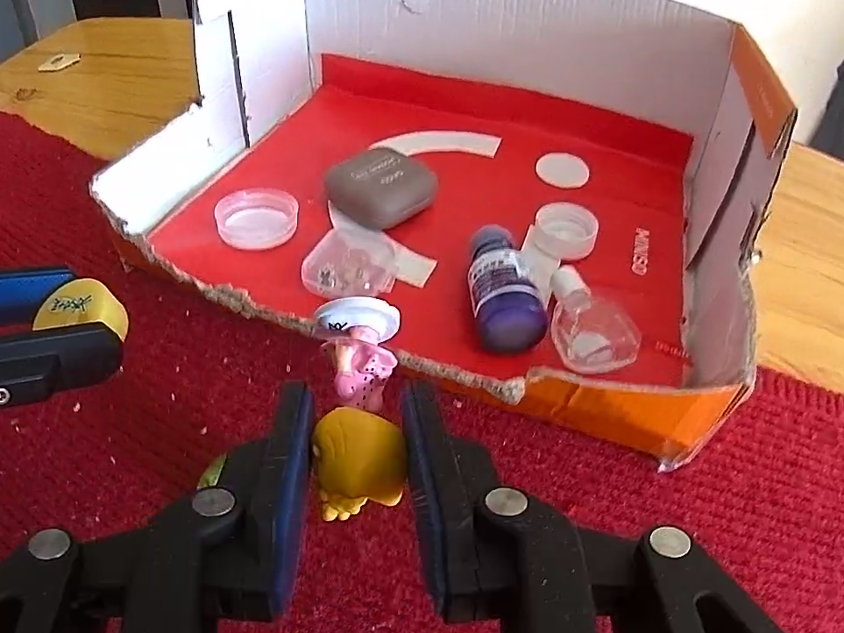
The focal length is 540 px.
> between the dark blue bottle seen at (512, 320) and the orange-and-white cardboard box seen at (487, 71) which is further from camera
The orange-and-white cardboard box.
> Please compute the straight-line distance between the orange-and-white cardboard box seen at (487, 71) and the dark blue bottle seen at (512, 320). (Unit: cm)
I get 19.4 centimeters.
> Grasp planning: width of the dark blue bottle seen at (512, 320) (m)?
0.025 meters or so.
